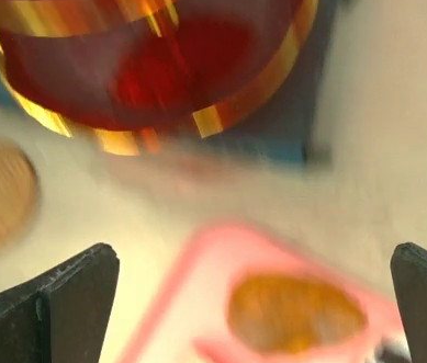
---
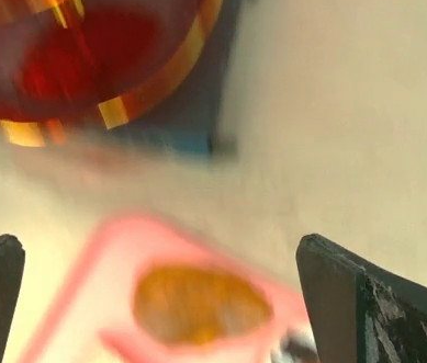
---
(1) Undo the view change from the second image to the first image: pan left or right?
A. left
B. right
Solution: B
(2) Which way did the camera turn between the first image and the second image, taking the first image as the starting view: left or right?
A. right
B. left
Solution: A
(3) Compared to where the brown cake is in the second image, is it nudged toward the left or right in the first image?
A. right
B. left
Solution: A
